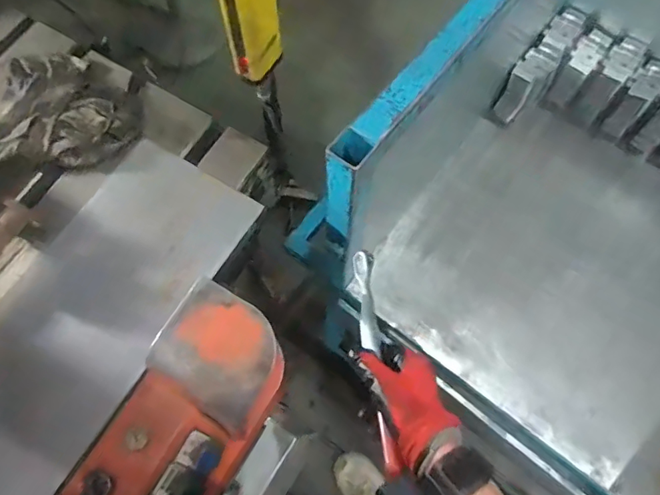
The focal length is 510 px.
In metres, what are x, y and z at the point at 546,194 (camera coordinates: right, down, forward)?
(0.378, -0.093, 0.915)

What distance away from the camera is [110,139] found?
25.55 inches

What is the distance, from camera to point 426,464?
0.45 meters

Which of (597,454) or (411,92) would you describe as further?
(597,454)

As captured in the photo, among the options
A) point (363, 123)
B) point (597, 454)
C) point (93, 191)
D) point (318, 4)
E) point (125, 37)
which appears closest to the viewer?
point (363, 123)

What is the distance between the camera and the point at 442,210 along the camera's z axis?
3.015 feet

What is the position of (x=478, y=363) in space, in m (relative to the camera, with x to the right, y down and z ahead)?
(0.235, 0.186, 0.826)

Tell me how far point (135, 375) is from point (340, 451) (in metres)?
0.90

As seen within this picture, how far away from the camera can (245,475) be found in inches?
48.23

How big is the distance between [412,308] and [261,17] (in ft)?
1.74

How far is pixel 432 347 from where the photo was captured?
831mm

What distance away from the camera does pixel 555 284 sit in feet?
2.87

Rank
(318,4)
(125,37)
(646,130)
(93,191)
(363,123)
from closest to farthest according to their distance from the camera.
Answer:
(363,123), (93,191), (646,130), (125,37), (318,4)

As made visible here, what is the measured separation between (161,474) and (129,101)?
47.9 cm

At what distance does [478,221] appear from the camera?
91.2cm

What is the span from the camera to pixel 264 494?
48.66 inches

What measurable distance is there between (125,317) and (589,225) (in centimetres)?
76.7

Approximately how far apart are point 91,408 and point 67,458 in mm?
53

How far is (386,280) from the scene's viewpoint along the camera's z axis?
877 millimetres

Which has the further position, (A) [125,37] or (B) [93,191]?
(A) [125,37]

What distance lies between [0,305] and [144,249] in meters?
0.18

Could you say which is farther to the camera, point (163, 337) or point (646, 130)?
point (646, 130)

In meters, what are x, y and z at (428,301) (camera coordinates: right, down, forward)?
(0.165, 0.091, 0.869)
